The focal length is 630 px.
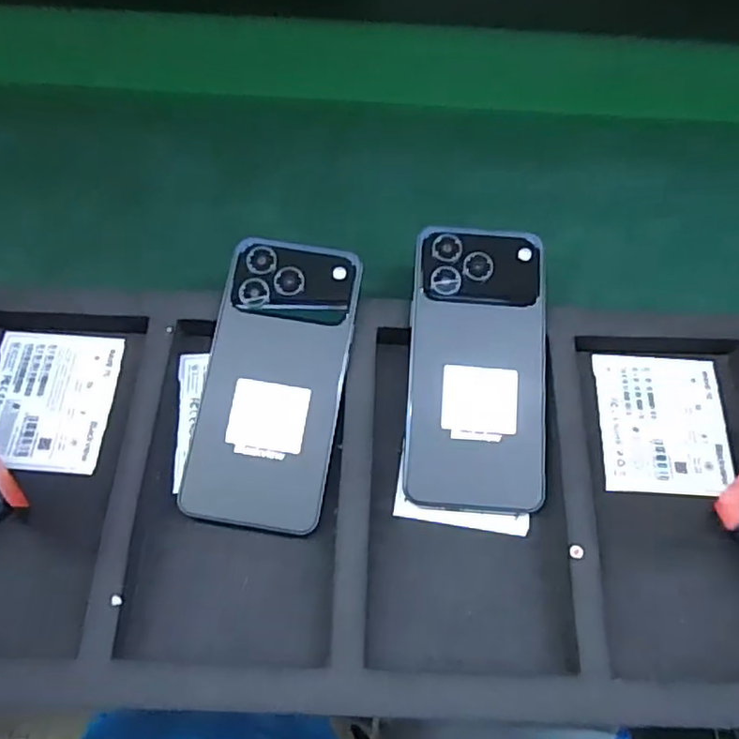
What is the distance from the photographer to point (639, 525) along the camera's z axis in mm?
345

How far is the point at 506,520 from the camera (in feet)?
1.129

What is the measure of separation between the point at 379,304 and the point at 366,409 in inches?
2.56

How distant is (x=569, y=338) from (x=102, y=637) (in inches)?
11.53

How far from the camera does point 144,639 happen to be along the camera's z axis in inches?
11.58

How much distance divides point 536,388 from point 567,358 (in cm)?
2.8

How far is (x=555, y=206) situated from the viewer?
0.455 metres

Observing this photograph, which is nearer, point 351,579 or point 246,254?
point 351,579

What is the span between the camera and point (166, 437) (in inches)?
13.61

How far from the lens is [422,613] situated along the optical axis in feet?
1.049

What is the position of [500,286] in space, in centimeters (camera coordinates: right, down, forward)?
(7.5, -4.8, 36.6)

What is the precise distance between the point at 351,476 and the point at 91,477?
145 mm

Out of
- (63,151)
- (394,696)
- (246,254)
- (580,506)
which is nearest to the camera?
(394,696)

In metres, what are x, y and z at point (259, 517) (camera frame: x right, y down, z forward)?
(-0.058, 0.078, 0.328)

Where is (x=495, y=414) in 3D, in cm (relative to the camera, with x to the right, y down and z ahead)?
(7.0, 2.5, 35.0)

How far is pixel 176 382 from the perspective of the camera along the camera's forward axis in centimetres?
36.7

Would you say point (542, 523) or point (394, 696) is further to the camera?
point (542, 523)

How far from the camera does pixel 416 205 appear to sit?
18.20 inches

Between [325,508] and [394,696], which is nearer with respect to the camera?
[394,696]

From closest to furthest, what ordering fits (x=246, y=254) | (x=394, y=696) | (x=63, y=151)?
(x=394, y=696), (x=246, y=254), (x=63, y=151)

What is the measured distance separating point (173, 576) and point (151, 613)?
0.020 meters

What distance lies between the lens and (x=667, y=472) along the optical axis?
1.170 feet
